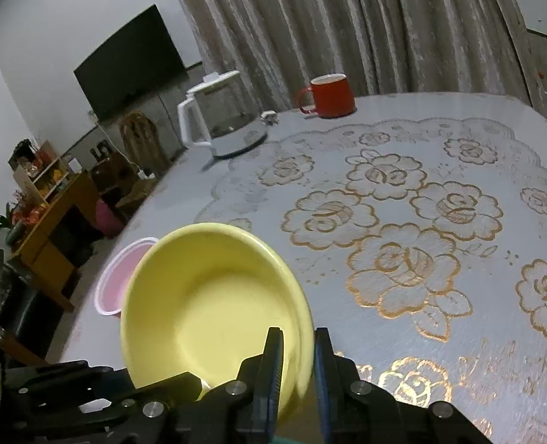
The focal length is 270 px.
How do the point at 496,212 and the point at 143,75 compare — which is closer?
the point at 496,212

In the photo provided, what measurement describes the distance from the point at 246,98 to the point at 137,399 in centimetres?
55.3

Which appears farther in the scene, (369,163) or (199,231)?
(369,163)

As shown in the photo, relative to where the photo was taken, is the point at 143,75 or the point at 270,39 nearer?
the point at 270,39

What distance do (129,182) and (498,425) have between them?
261.8 cm

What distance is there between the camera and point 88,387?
110 mm

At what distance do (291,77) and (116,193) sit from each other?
184.5 cm

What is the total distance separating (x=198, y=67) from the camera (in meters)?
1.621

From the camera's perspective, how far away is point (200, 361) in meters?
0.147

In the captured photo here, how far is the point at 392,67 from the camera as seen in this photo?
1.345 metres

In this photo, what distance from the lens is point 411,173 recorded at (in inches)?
12.70

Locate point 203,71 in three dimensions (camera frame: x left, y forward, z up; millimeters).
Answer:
(503, 1630, 1071)

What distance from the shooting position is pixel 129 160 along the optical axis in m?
2.136

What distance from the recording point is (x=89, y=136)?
6.775ft

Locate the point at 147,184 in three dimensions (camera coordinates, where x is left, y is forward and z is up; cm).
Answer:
(99.0, 195.5, 32.2)

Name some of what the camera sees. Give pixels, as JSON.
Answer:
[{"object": "wooden shelf", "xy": [31, 183]}]

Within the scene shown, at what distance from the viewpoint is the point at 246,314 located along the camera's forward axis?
0.488 ft

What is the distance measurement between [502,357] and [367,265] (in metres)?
0.150
